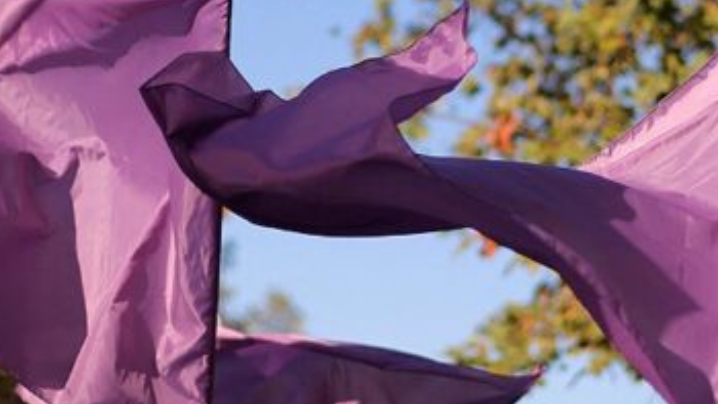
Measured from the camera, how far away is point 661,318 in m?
6.28

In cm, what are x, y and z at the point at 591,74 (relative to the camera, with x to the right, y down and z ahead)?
(155, -85, 1667)

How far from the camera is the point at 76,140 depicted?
736 centimetres

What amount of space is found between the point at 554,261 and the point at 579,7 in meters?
10.7

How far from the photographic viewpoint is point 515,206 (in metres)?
6.43

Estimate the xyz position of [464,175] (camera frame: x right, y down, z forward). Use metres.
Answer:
(0.28, -0.07, 6.59)

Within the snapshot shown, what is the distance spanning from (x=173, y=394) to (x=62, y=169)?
30.3 inches

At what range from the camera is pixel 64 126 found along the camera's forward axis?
24.1ft

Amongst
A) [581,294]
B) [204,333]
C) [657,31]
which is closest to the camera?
[581,294]

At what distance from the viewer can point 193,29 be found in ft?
24.3

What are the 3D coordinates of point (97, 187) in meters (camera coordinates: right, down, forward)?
(-0.77, -0.04, 7.42)

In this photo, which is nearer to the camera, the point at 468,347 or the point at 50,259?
the point at 50,259

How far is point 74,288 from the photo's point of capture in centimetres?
745

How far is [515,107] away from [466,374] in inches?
288

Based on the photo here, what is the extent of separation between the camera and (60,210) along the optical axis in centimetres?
746

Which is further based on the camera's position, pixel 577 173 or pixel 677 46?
pixel 677 46

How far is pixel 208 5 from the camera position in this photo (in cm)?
744

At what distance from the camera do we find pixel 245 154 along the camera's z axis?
20.9 ft

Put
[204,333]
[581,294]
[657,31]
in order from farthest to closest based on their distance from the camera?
[657,31] > [204,333] > [581,294]

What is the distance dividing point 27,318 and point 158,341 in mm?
398

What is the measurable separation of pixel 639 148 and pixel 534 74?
1027 centimetres

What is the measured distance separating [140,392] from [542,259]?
1663mm
